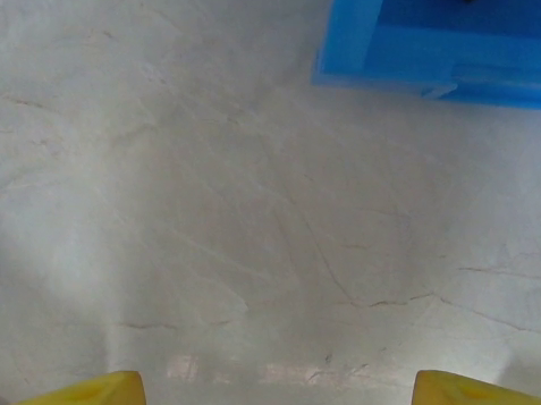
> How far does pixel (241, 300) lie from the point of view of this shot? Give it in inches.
8 inches, roughly.
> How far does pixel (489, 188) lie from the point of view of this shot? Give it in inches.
7 inches, roughly.
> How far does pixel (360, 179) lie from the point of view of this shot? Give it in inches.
7 inches, roughly.
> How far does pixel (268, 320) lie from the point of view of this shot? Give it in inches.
8 inches, roughly.
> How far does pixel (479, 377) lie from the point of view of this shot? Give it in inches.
8 inches, roughly.
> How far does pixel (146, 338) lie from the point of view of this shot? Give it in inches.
8 inches, roughly.
